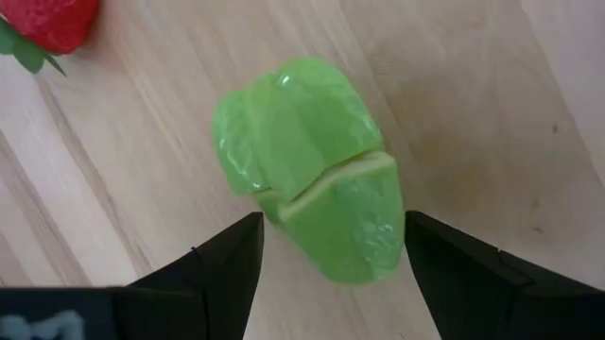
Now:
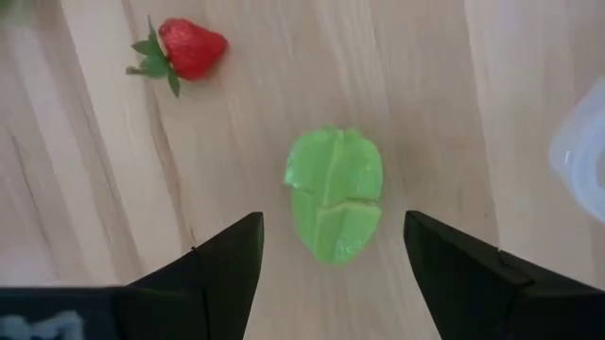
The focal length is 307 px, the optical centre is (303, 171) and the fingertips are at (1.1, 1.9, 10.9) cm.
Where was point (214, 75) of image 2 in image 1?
[99, 36]
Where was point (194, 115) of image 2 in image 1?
[100, 107]
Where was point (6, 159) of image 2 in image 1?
out of view
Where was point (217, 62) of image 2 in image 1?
[99, 16]
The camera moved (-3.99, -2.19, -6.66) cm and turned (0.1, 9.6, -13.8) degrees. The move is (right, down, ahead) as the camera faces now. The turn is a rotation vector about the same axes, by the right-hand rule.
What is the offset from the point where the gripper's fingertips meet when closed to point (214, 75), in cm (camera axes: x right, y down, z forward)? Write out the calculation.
Same point in image 1: (99, 36)
Lens distortion: small
Corrected for the turn = (99, 36) rotated by (-0.1, -9.6, 13.8) degrees = (61, -38)
Parallax in x = 61 - 214 = -153 px
Pixels from centre = 61 - 303 = -242 px
Depth = (focal length * move right - pixels from centre * move ahead) / parallax = (307 * (-3.99) - (-242) * (-6.66)) / (-153) = (-1224.93 - 1611.72) / (-153) = -2836.65 / (-153) = 18.5 cm
Right of the camera = (x - centre x) * depth / focal length = (214 - 303) * 18.5 / 307 = -5.4 cm
Down from the camera = (y - centre y) * depth / focal length = (75 - 171) * 18.5 / 307 = -5.8 cm
Offset = (right, down, depth) - fingertips = (-5.4, -5.8, 18.5) - (1.1, 1.9, 10.9) = (-6.5, -7.7, 7.6) cm
Between the fingers? no
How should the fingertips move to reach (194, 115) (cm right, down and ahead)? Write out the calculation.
Same point in image 1: (100, 107)
Lens distortion: small
Corrected for the turn = (100, 107) rotated by (-0.1, -9.6, 13.8) degrees = (42, 39)
Parallax in x = 42 - 194 = -152 px
Pixels from centre = 42 - 303 = -261 px
Depth = (focal length * move right - pixels from centre * move ahead) / parallax = (307 * (-3.99) - (-261) * (-6.66)) / (-152) = (-1224.93 - 1738.26) / (-152) = -2963.19 / (-152) = 19.5 cm
Right of the camera = (x - centre x) * depth / focal length = (194 - 303) * 19.5 / 307 = -6.9 cm
Down from the camera = (y - centre y) * depth / focal length = (115 - 171) * 19.5 / 307 = -3.6 cm
Offset = (right, down, depth) - fingertips = (-6.9, -3.6, 19.5) - (1.1, 1.9, 10.9) = (-8.0, -5.5, 8.6) cm
Between the fingers? no
